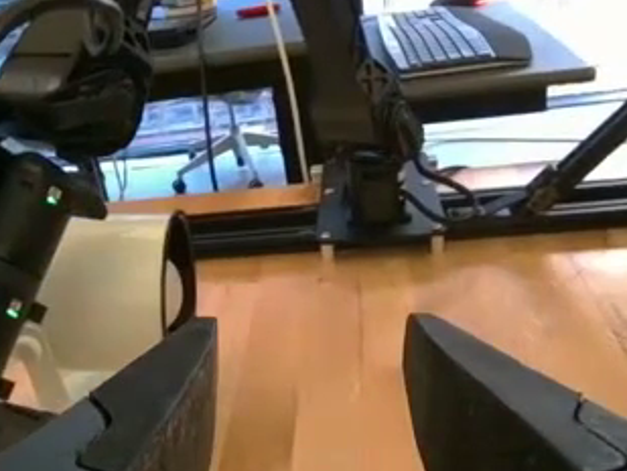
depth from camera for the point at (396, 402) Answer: Approximately 472 mm
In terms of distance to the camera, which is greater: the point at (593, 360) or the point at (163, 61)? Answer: The point at (163, 61)
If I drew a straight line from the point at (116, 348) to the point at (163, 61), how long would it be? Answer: Approximately 619 mm
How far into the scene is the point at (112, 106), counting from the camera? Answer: Approximately 325 mm
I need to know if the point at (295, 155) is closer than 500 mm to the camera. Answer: Nope
